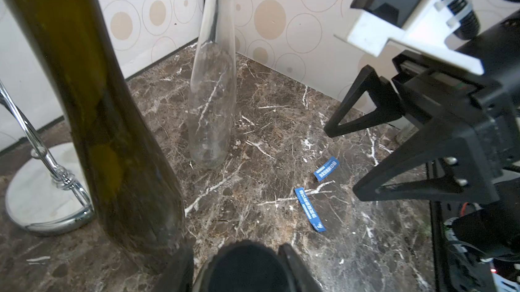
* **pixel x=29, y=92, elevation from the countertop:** 4.4 centimeters
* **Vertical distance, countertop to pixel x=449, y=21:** 30.4 centimeters
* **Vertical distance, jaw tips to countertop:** 23.7 centimeters
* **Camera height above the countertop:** 34.1 centimeters
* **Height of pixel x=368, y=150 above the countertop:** 0.0 centimeters
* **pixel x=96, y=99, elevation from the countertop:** 27.0 centimeters
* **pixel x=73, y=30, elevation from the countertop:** 29.9 centimeters
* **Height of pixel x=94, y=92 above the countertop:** 27.4 centimeters
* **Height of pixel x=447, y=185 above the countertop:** 23.0 centimeters
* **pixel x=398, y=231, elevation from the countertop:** 0.0 centimeters
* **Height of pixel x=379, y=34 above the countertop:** 29.2 centimeters
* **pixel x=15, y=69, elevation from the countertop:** 8.7 centimeters
